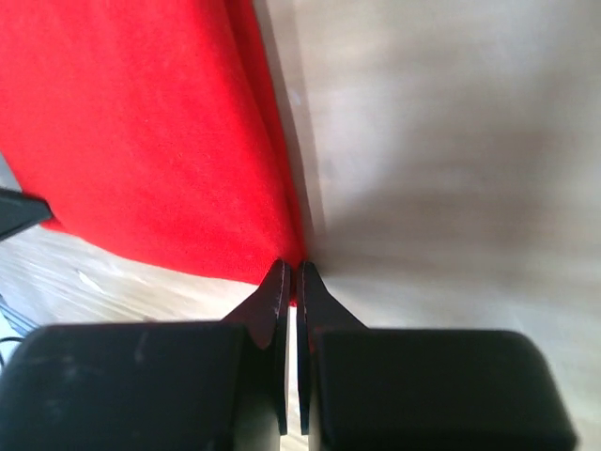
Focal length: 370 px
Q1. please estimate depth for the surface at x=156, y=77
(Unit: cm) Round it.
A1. 14

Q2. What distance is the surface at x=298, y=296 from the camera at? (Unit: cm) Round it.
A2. 10

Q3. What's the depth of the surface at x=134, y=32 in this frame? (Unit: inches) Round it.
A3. 5

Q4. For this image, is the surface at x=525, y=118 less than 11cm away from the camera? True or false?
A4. true

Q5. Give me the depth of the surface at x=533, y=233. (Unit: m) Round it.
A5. 0.10

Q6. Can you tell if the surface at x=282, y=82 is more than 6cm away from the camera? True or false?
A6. true

